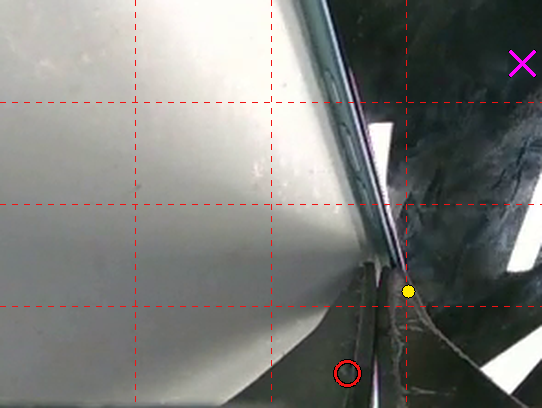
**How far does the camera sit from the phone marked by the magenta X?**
It's roughly 128 mm from the lens.

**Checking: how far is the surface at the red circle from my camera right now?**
Depth: 89 mm.

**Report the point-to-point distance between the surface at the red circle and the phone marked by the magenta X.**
Somewhere around 71 mm.

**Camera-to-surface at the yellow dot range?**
Looks like 127 mm.

